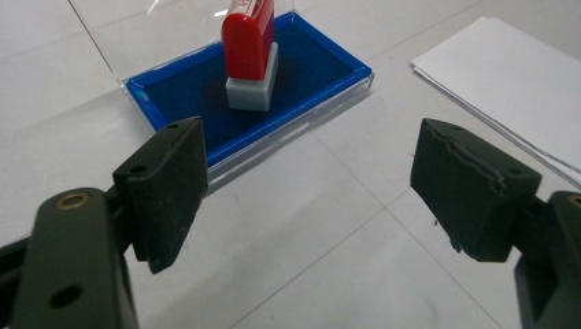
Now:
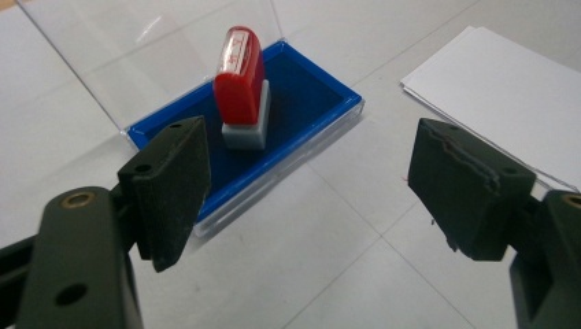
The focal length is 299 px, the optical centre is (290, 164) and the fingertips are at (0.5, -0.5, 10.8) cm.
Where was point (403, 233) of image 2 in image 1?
[408, 207]
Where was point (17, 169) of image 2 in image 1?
[4, 115]
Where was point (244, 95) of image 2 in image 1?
[254, 42]
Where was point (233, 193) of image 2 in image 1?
[231, 153]
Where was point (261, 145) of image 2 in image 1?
[264, 106]
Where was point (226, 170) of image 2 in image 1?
[227, 128]
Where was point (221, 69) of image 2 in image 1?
[231, 11]
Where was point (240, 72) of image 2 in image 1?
[252, 15]
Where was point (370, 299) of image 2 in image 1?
[370, 269]
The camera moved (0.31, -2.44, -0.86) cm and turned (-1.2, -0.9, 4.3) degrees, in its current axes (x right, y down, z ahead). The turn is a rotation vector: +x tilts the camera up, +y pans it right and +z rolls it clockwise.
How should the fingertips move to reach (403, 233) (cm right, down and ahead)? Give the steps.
In image 1: (408, 207)
Lens distortion: small
With the camera's turn undone = (408, 207) rotated by (1.2, 0.9, -4.3) degrees = (416, 192)
Parallax in y = 192 − 233 = -41 px
Pixels from centre = 192 − 164 = 28 px
Depth = (focal length × move down − pixels from centre × move ahead) / parallax = (299 × (-2.44) − 28 × (-0.86)) / (-41) = (-729.56 − (-24.08)) / (-41) = -705.48 / (-41) = 17.2 cm
Right of the camera = (x − centre x) × depth / focal length = (403 − 290) × 17.2 / 299 = 6.5 cm
Down from the camera = (y − centre y) × depth / focal length = (233 − 164) × 17.2 / 299 = 4.0 cm
Offset = (right, down, depth) − fingertips = (6.5, 4.0, 17.2) − (0.5, -0.5, 10.8) = (6.0, 4.5, 6.4) cm
If I closed now, would that point be between the fingertips? no
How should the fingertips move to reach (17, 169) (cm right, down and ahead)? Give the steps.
In image 1: (4, 115)
Lens distortion: small
With the camera's turn undone = (4, 115) rotated by (1.2, 0.9, -4.3) degrees = (9, 131)
Parallax in y = 131 − 169 = -38 px
Pixels from centre = 131 − 164 = -33 px
Depth = (focal length × move down − pixels from centre × move ahead) / parallax = (299 × (-2.44) − (-33) × (-0.86)) / (-38) = (-729.56 − 28.38) / (-38) = -757.94 / (-38) = 19.9 cm
Right of the camera ≈ -18.4 cm
Down from the camera ≈ 0.3 cm
Offset = (right, down, depth) − fingertips = (-18.4, 0.3, 19.9) − (0.5, -0.5, 10.8) = (-18.9, 0.8, 9.1) cm
If I closed now, would that point be between the fingertips? no
